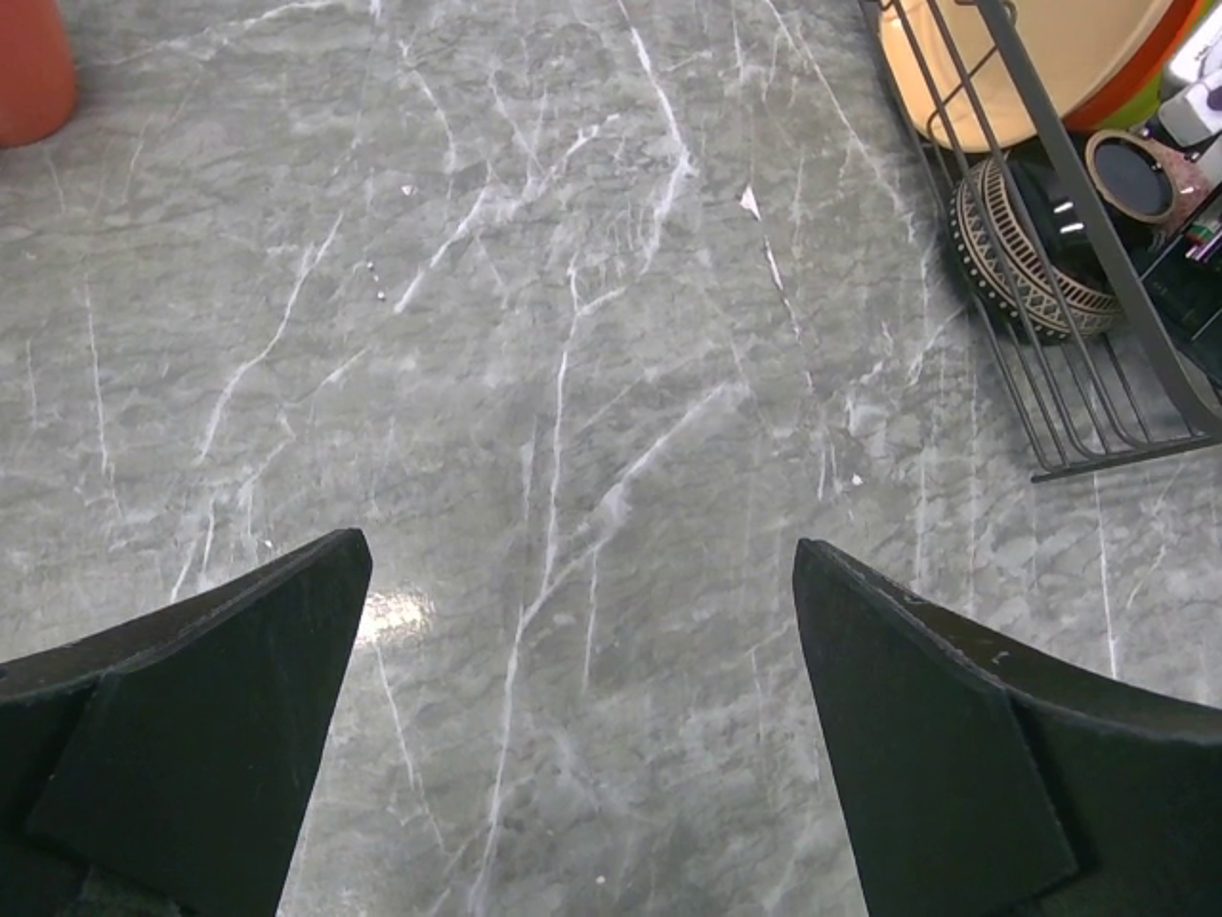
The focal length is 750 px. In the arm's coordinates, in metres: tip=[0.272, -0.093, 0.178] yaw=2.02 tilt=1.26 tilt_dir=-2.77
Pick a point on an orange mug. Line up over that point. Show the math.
Orange mug: pixel (35, 56)
Going straight down, the gripper lands at: (500, 653)
Offset right in the picture ≈ -0.204 m
Offset up in the picture ≈ 0.219 m
Picture right, in the arm's axes = (cos(yaw), sin(yaw)) = (cos(2.02), sin(2.02)) = (-0.434, 0.901)
Picture up, in the arm's axes = (-sin(yaw), cos(yaw)) = (-0.901, -0.434)
Move = offset right * picture right + offset up * picture up = -0.204 * (-0.434, 0.901) + 0.219 * (-0.901, -0.434) = (-0.109, -0.279) m
Target = tip + move = (0.272, -0.093) + (-0.109, -0.279) = (0.163, -0.372) m
Length of the move = sqrt((-0.109)^2 + (-0.279)^2) = 0.300 m
Lined up before moving (within 0.02 m)? 0.300 >= 0.02, so no
